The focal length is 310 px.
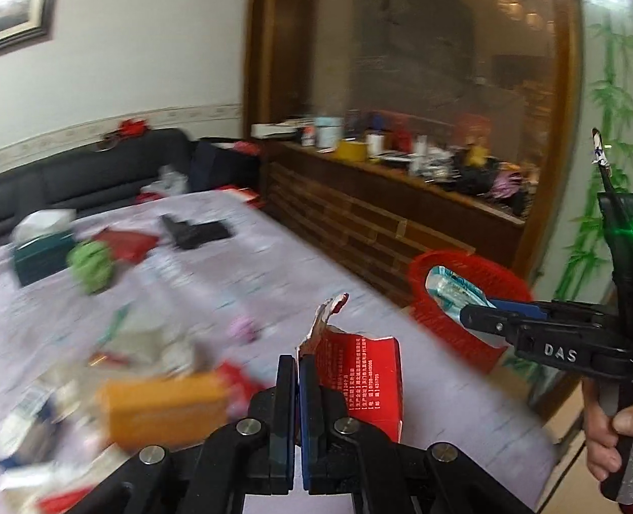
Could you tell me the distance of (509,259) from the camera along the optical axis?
0.62m

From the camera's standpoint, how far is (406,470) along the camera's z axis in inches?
2.43

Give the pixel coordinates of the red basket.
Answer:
(431,260)

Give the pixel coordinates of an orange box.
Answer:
[162,407]

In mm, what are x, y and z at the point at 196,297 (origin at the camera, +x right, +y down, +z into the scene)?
(-159, 52, 391)

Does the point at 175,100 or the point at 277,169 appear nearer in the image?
the point at 277,169

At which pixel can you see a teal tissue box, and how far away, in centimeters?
(41,250), 37.2 centimeters

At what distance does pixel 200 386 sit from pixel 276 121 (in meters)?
1.38

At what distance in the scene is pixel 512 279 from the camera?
0.45 metres

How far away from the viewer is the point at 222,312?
36.9cm

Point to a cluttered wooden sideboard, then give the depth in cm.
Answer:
(401,230), 82.8 cm

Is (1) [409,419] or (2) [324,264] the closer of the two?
(1) [409,419]

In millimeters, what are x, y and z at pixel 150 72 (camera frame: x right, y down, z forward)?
(-887, -1047, 1322)

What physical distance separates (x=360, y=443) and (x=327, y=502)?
0.571 ft

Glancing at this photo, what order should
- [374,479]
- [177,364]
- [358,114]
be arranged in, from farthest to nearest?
[358,114], [177,364], [374,479]

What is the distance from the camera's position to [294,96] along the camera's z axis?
1368 millimetres

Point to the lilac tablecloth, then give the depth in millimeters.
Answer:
[299, 270], 470 millimeters

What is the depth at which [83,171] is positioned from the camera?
1136mm

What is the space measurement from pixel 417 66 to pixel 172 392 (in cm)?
103.0

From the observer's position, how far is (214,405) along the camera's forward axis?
207mm

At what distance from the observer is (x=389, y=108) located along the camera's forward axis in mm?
969

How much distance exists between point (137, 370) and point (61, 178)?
141.8 cm

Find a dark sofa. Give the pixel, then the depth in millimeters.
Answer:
[46, 189], 1026 millimeters
